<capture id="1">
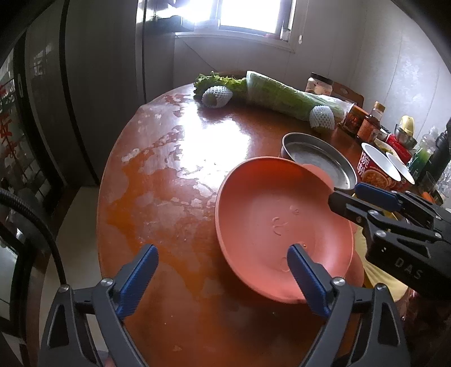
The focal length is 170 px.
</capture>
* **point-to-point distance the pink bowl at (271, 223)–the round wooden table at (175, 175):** 0.120 m
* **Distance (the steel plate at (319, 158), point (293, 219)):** 0.163 m
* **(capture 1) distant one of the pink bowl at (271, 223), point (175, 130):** point (175, 130)
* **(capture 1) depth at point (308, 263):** 0.083 m
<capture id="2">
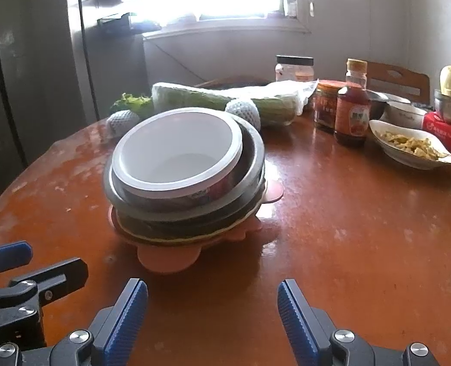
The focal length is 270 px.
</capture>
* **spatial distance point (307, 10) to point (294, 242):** 1.412 m
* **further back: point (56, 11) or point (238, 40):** point (238, 40)
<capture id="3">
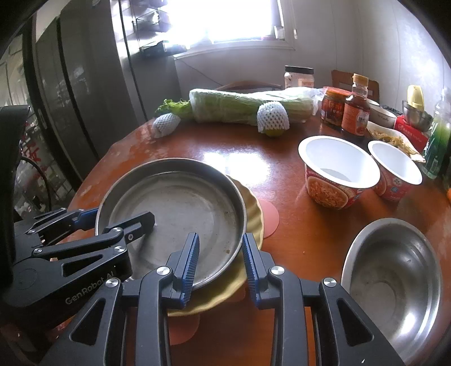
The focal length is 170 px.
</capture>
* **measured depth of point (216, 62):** 1.041 m
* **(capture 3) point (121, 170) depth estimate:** 0.309 m
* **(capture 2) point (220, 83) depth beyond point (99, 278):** 1.147 m
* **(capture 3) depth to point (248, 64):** 1.025 m
